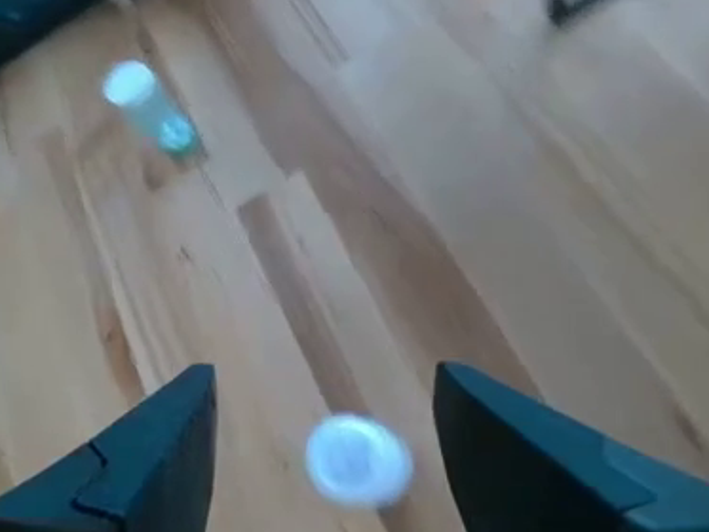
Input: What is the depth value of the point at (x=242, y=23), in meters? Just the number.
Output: 0.395
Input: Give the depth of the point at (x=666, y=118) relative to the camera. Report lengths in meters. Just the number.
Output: 0.309
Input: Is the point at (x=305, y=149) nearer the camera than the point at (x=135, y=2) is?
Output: yes
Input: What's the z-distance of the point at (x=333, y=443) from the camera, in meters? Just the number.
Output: 0.228
